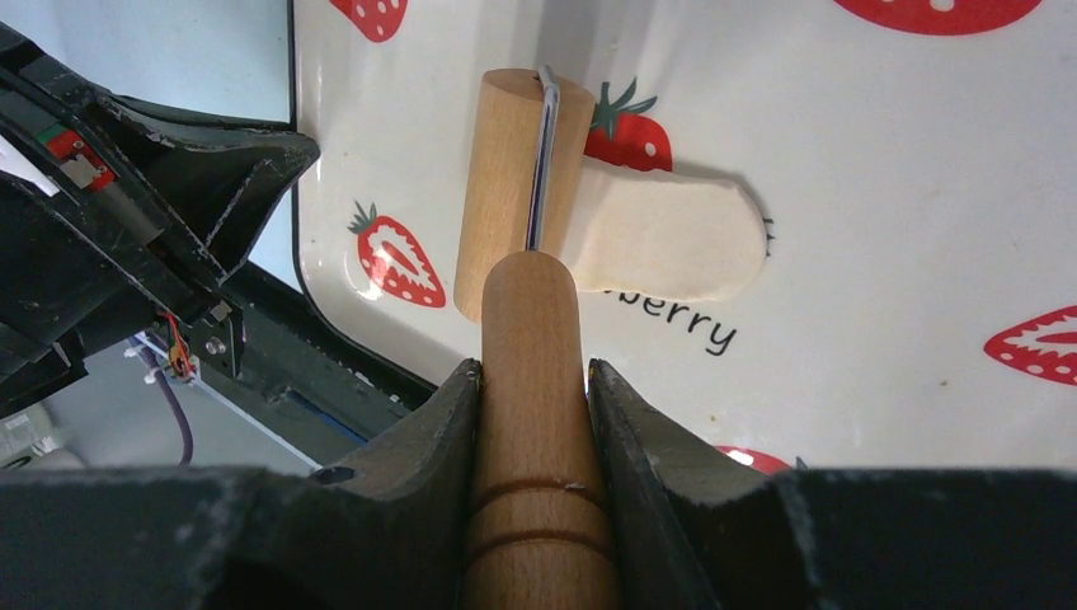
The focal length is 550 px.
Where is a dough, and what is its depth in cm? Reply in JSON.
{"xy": [667, 231], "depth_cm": 21.7}
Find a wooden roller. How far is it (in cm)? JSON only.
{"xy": [509, 92], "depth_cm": 18.2}
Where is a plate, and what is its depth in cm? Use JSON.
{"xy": [876, 108], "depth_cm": 17.3}
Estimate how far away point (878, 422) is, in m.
0.22
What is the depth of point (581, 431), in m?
0.12
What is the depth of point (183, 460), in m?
0.54
